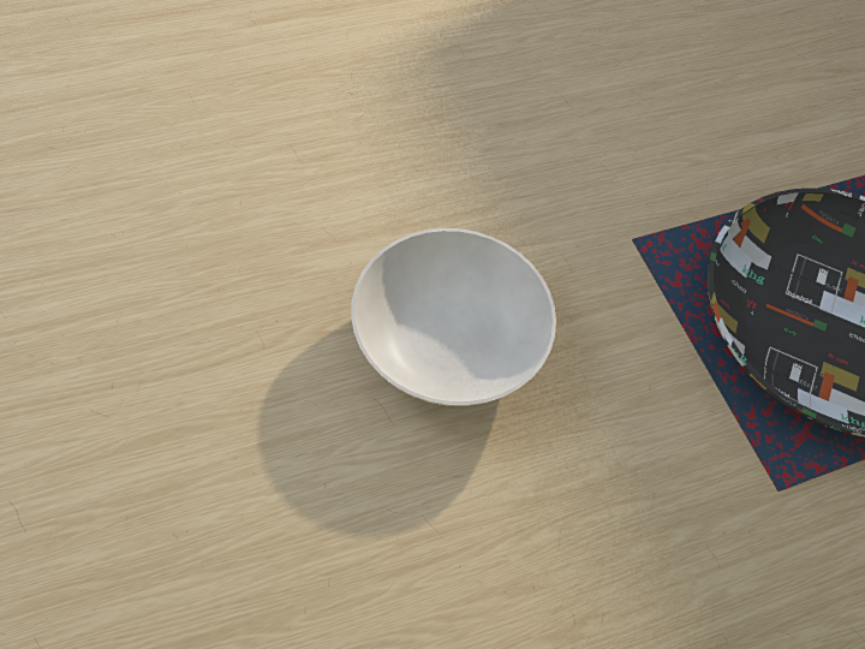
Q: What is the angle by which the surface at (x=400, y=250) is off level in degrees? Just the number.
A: 65
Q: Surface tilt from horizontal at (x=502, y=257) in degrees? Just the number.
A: 63
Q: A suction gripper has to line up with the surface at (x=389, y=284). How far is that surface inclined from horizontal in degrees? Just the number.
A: 44
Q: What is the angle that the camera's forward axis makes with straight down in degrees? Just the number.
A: 31
